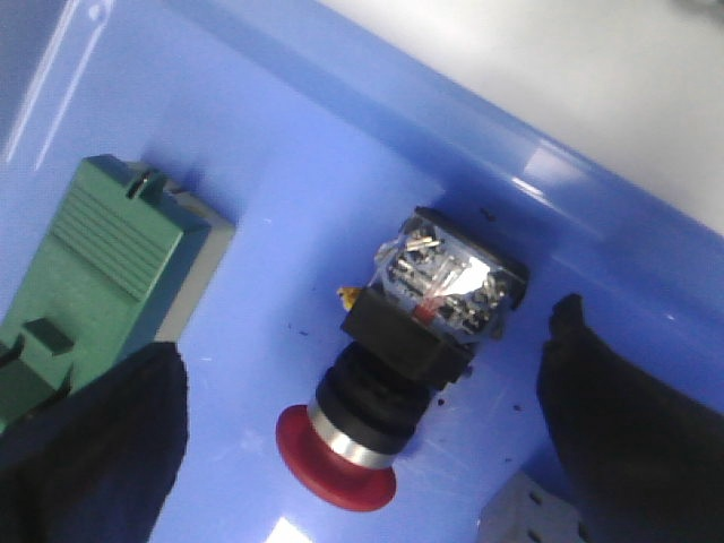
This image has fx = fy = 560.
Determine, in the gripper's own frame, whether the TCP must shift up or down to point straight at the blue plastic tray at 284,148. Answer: up
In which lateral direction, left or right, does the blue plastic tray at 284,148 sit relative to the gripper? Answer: left
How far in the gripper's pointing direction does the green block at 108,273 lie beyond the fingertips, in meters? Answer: 0.045
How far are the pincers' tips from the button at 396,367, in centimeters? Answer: 2.0
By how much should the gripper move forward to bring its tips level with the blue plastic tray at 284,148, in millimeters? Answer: 70
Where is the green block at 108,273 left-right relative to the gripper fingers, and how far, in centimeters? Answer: 6.9 to the left
